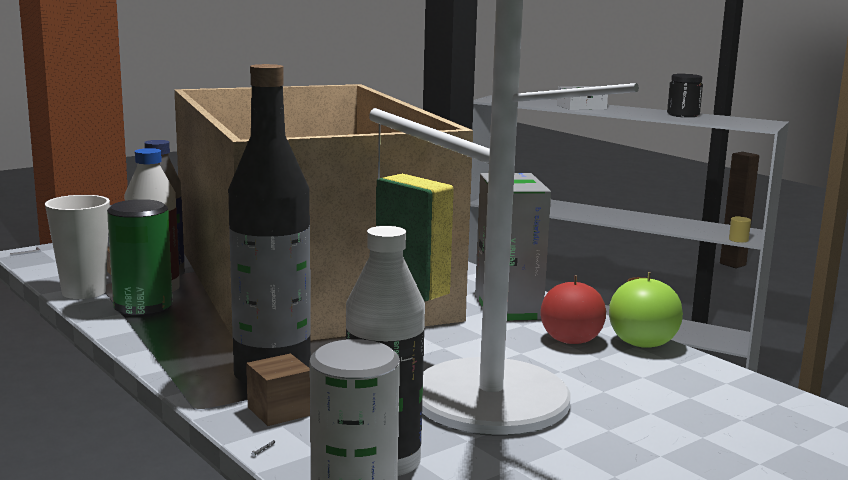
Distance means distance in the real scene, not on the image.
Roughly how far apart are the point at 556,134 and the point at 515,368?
234.56 inches

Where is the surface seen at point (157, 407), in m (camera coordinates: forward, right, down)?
(0.947, -0.252, 0.158)

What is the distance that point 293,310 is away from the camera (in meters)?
0.95

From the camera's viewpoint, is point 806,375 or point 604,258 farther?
point 604,258

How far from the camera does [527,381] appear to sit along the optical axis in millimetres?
958

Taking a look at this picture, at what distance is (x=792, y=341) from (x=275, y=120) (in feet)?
8.98

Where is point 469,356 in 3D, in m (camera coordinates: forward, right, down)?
(1.048, 0.048, 0.122)

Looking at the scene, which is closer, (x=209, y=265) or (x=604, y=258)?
(x=209, y=265)

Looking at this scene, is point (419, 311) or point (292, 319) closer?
point (419, 311)

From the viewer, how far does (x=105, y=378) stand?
285.7 centimetres

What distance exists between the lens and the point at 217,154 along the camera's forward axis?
1.07 metres

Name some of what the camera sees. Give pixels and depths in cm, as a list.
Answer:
- bottle (269, 236): 91.9 cm
- can (140, 257): 110.8 cm

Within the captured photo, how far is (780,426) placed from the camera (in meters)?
0.91

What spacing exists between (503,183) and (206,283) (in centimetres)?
48.2

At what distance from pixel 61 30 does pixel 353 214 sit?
103.03 inches

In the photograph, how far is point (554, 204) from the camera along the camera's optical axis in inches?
105.56

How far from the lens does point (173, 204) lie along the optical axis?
1.19 meters

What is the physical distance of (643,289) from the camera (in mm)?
1059
